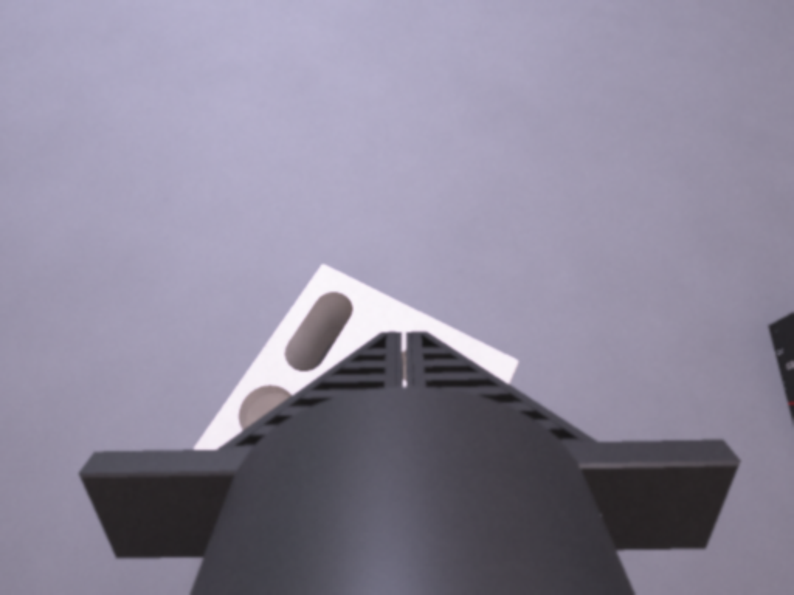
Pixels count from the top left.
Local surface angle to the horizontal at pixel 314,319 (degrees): 90
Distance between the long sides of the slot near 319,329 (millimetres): 17
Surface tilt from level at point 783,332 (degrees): 90
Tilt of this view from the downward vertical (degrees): 27
